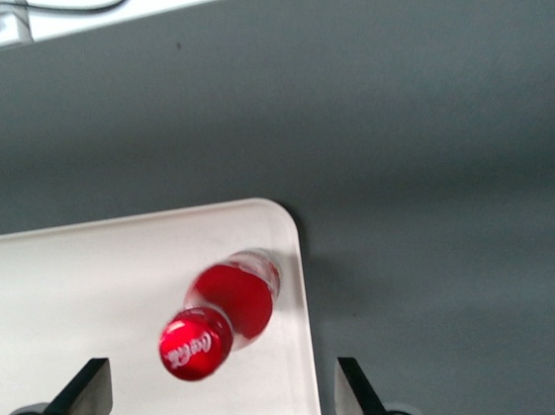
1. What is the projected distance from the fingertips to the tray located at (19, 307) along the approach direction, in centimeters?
Approximately 20.2 cm
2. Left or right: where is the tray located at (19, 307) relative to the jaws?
Left
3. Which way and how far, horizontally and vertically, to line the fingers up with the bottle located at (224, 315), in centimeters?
0.1 cm right / 1.3 cm up
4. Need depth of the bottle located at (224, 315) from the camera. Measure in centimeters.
Approximately 17.7 cm
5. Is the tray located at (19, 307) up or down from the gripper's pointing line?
Down
